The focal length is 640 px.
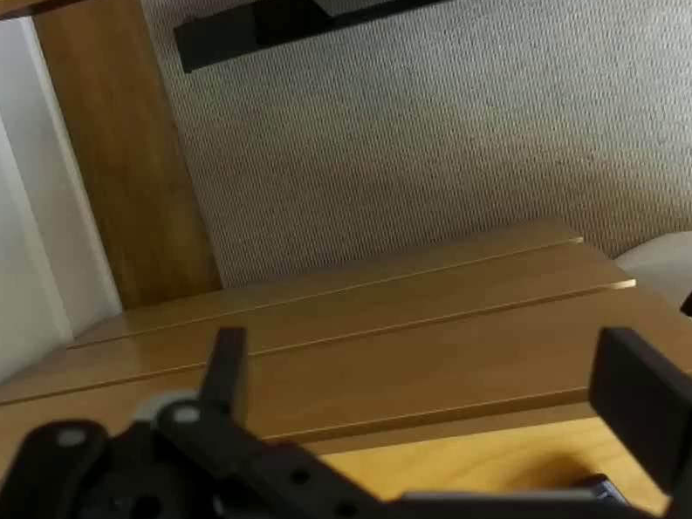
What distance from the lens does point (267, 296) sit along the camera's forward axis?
3.522 feet

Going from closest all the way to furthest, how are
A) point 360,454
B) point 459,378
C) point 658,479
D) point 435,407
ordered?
1. point 658,479
2. point 360,454
3. point 435,407
4. point 459,378

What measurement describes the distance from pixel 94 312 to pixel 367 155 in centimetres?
59.6

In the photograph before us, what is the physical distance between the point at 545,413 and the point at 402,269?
1.968 ft

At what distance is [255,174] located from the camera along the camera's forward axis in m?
1.215

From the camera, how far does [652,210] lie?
3.807 feet

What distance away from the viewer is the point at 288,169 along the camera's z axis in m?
1.206

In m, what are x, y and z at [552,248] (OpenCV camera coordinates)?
(0.286, -0.015, 0.922)

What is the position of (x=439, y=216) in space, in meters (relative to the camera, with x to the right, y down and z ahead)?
(0.169, -0.078, 1.193)

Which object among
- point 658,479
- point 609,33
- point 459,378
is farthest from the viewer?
point 609,33

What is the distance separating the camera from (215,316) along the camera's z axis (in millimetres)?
1009

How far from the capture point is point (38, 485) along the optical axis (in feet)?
0.299

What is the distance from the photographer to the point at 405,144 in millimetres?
1174

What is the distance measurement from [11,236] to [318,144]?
554 millimetres

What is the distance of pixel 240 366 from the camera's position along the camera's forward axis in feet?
0.446

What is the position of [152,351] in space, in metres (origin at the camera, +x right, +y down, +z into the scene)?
(-0.270, 0.129, 0.869)

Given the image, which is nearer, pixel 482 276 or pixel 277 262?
pixel 482 276

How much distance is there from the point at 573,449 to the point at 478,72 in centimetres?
85.9

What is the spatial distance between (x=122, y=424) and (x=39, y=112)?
77.8 cm

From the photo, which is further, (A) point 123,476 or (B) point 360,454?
(B) point 360,454

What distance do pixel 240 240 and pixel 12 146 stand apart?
1.424 ft

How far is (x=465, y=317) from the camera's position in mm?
694
